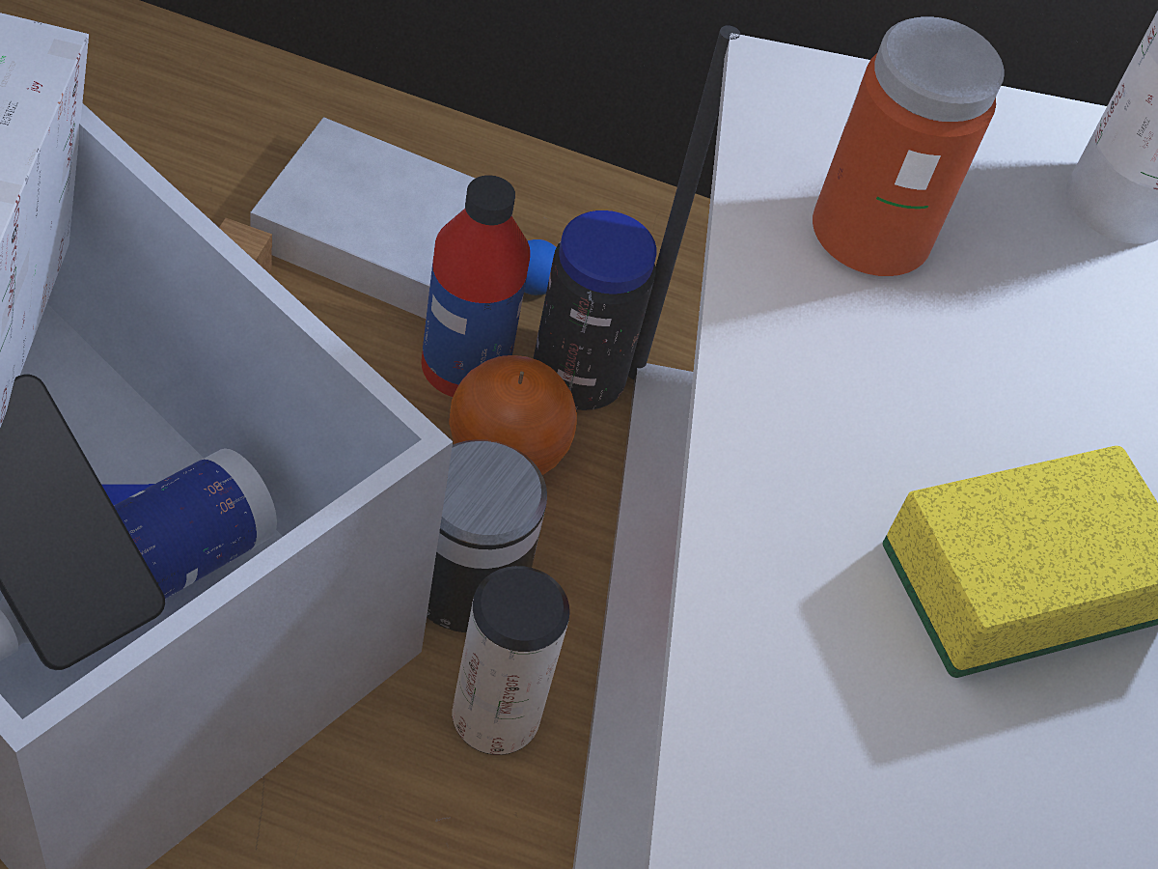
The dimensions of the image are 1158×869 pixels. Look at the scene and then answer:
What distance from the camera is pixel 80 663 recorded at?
1.008m

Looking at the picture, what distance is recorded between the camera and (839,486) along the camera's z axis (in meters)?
0.781

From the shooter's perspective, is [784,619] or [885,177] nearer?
[784,619]

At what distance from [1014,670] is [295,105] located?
30.95 inches

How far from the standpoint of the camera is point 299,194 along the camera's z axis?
1.208 m

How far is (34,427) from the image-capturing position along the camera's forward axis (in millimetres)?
923

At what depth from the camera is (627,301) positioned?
3.559 feet

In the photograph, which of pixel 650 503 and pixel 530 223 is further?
pixel 530 223

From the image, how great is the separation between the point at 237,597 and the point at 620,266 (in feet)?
1.229

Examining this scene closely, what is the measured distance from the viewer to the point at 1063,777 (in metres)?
0.709

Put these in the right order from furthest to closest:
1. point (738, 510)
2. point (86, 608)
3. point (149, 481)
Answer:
point (149, 481) → point (86, 608) → point (738, 510)

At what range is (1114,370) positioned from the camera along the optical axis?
84.9 centimetres

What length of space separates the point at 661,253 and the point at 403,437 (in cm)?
28.4

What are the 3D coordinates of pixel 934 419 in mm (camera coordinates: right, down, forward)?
(169, -7, 813)

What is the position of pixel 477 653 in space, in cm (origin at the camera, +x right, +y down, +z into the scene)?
(-5.5, 11.9, 93.4)

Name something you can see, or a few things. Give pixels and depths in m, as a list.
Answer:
- bottle (475, 286): 1.075 m

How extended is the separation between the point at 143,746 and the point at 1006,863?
413 millimetres

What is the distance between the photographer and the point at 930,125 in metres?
0.778
